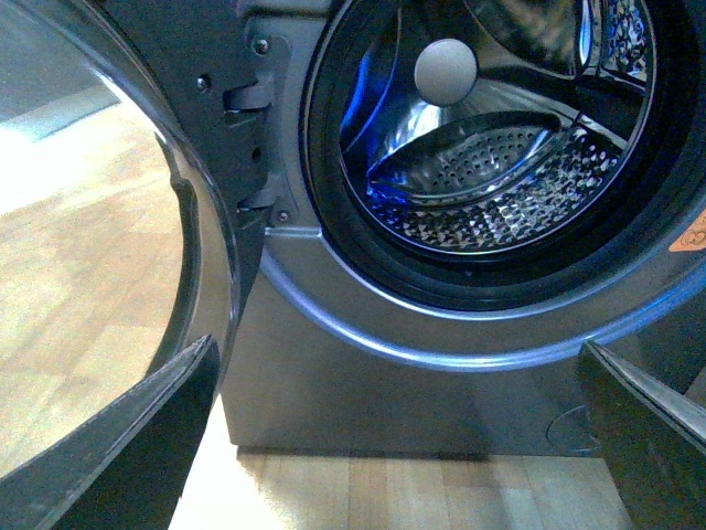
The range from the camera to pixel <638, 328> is 47.4 centimetres.
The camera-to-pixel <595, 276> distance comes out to 47.5 centimetres.
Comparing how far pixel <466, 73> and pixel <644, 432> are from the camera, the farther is pixel <466, 73>.
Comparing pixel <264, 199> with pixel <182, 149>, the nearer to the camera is pixel <182, 149>.
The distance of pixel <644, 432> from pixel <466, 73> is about 80.4 centimetres.
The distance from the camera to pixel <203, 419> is 9.3 centimetres.
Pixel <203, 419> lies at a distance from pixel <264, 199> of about 31.4 centimetres.
